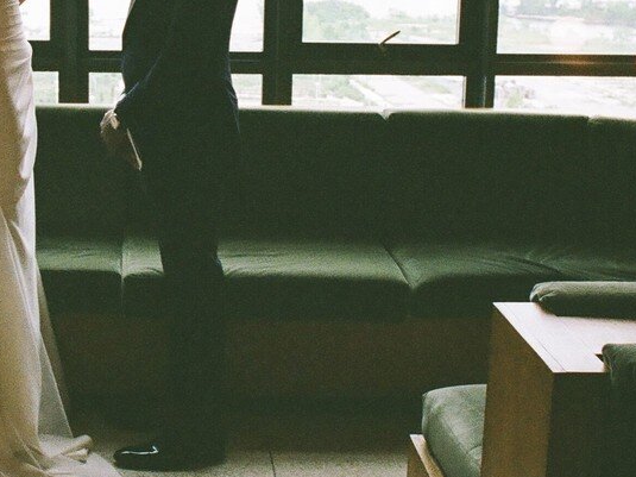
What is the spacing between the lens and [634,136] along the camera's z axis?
4276 millimetres

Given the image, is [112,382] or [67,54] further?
[67,54]

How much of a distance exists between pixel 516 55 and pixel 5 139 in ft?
8.59

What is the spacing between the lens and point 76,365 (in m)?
3.65

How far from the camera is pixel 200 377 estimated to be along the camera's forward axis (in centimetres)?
325

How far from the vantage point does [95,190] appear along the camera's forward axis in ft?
13.2

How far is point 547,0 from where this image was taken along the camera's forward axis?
479 cm

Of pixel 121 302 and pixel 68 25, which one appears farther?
pixel 68 25

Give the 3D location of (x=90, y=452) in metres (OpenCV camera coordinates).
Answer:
(-0.69, 0.65, 3.27)

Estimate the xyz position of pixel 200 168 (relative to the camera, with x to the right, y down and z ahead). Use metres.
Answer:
(-0.34, -0.20, 3.10)

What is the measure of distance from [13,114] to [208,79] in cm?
56

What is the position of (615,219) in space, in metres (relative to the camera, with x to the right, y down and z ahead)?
(1.07, -0.08, 4.29)

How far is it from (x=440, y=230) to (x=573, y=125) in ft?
2.11

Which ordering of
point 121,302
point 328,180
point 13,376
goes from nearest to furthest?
point 13,376 → point 121,302 → point 328,180

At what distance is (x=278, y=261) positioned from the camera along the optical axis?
12.1 feet

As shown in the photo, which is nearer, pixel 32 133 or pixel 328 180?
pixel 32 133

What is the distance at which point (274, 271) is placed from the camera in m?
3.59

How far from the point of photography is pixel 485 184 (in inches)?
168

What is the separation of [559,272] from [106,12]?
6.90 feet

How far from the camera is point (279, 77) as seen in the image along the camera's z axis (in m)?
4.64

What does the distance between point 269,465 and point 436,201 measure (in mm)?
1351

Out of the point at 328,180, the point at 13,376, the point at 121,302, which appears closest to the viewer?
the point at 13,376

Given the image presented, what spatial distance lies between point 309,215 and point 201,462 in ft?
4.02
